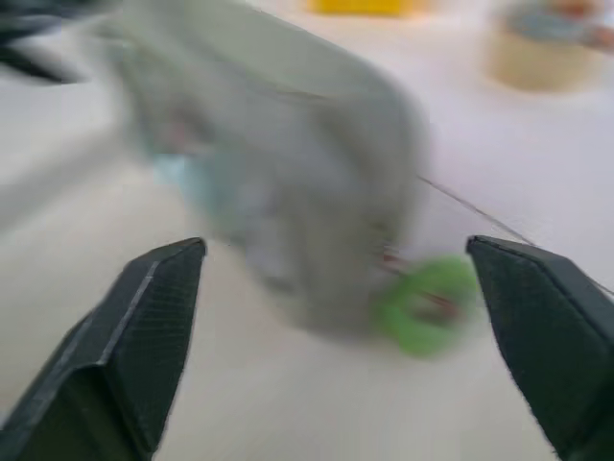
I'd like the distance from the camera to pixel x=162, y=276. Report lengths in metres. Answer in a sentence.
In camera coordinates, pixel x=162, y=276 has a depth of 0.074 metres.
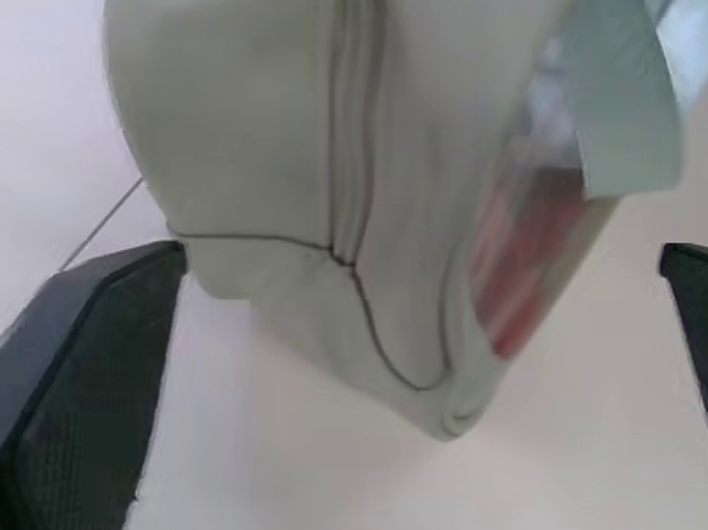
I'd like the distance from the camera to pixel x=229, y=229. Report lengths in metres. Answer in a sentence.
In camera coordinates, pixel x=229, y=229 has a depth of 0.147 metres.
